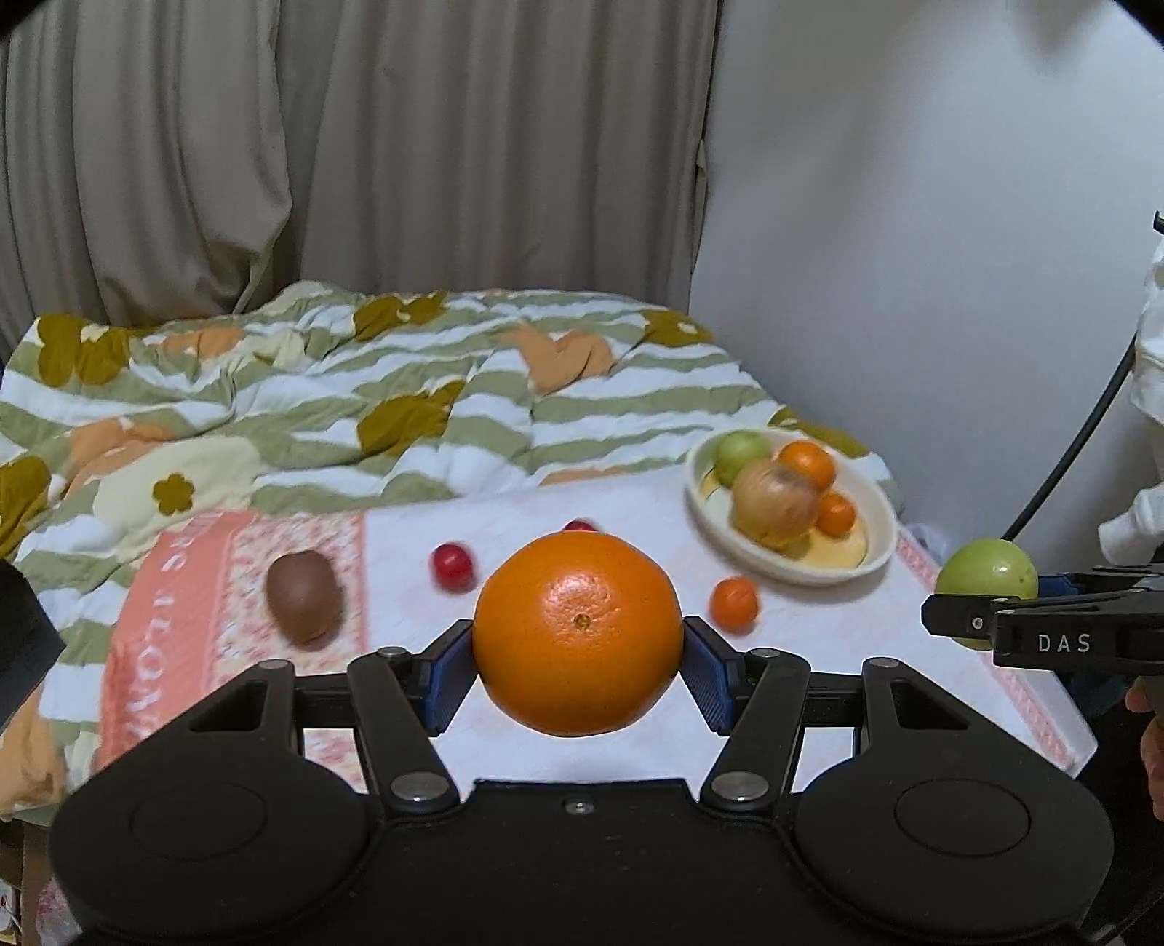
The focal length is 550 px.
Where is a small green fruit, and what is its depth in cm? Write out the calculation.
Pixel: (737, 448)
Edges: (715, 470), (763, 435)
Size in pixels = sqrt((763 - 715)**2 + (470 - 435)**2) = 59 px
Physical size ~ 5.3 cm
Depth = focal length * physical size / size in pixels = 550 * 5.3 / 59 = 49.4 cm
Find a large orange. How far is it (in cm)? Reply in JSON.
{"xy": [580, 622], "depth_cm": 12.3}
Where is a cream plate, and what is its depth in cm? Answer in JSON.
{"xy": [786, 570], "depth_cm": 37.6}
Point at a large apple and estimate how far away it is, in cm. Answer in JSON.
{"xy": [988, 566], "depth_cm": 18.9}
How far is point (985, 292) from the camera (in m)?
0.654
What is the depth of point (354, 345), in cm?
104.7
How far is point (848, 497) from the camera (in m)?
0.487
